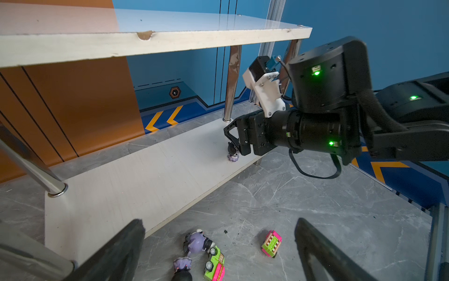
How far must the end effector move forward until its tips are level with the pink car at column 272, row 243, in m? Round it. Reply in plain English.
The axial distance from the jaws to the pink car at column 272, row 243 is 0.13 metres.
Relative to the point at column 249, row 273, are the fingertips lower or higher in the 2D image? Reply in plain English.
In the 2D image, the fingertips appear higher than the point at column 249, row 273.
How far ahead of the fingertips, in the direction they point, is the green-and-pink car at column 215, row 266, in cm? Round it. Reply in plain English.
Along the tool axis, the green-and-pink car at column 215, row 266 sits beyond the tool tip by 10 centimetres.
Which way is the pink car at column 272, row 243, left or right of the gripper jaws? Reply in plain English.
To reach the pink car at column 272, row 243, the hand has to go right.
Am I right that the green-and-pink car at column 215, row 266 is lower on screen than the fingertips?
Yes.
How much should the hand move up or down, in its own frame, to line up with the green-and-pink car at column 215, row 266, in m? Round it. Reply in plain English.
The TCP, moving up or down in gripper coordinates to center on the green-and-pink car at column 215, row 266, needs to go 0.24 metres down.
